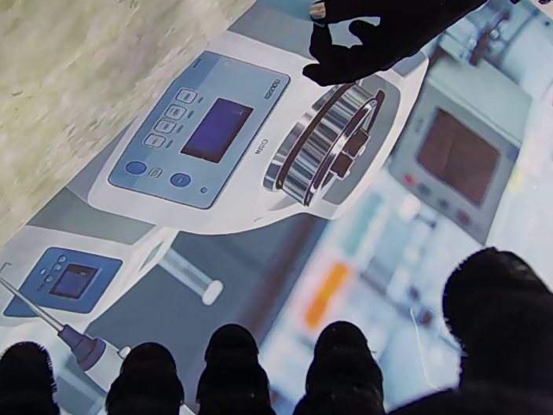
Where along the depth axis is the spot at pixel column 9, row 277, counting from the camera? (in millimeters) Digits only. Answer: 525
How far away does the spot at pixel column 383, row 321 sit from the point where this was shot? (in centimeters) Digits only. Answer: 71.0
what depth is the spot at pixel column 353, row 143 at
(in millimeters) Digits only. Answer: 815
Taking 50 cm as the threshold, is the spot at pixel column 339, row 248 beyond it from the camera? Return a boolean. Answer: true
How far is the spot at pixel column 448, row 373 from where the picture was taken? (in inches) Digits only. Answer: 28.5
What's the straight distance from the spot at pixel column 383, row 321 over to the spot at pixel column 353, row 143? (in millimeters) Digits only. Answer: 318
